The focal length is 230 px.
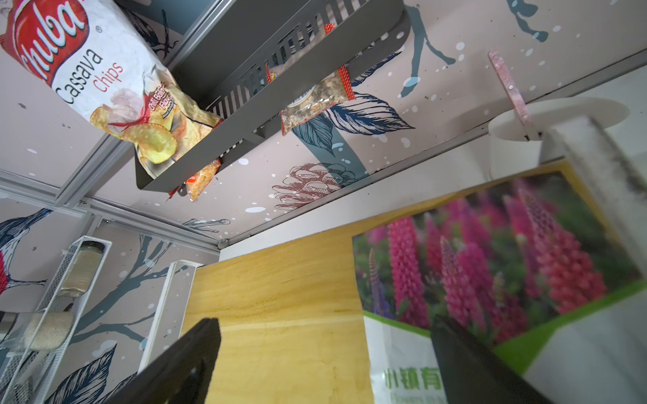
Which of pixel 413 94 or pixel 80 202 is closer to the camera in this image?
pixel 413 94

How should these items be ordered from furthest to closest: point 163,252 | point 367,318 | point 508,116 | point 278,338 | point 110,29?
point 163,252 > point 508,116 > point 110,29 > point 278,338 > point 367,318

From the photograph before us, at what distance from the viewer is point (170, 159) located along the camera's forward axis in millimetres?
288

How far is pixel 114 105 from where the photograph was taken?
279 mm

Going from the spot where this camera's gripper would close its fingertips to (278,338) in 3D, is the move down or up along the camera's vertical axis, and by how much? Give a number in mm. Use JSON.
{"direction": "down", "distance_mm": 31}

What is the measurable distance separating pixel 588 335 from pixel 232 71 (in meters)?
0.394

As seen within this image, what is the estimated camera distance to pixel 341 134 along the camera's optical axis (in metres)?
0.514

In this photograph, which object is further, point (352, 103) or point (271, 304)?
point (352, 103)

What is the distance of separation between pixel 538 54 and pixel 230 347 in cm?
60.2

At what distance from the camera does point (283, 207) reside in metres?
0.714

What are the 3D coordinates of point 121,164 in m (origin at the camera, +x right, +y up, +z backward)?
(-0.469, 0.077, -0.523)

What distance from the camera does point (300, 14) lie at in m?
0.274

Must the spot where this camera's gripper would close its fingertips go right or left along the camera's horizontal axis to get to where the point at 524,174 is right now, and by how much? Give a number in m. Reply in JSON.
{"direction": "right", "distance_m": 0.081}

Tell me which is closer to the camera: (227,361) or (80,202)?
(227,361)

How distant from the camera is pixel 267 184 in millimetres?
630

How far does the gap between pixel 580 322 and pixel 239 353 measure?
0.579 feet

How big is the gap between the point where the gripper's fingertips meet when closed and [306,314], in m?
0.048

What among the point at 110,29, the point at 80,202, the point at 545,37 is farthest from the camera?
the point at 80,202

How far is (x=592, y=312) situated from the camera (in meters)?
0.073

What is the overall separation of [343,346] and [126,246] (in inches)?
30.88

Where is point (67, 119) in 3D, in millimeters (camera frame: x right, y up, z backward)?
(-477, 138, -419)

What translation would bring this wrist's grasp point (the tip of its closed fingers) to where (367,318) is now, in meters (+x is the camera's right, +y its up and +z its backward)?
(0.019, -0.001, -0.011)

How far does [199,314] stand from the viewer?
0.655 feet

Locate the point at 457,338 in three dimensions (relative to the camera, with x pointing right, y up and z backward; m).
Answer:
(0.045, -0.044, -0.077)

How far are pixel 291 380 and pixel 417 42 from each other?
0.455 metres

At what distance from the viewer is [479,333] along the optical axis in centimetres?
8.4

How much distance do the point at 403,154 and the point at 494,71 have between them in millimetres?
214
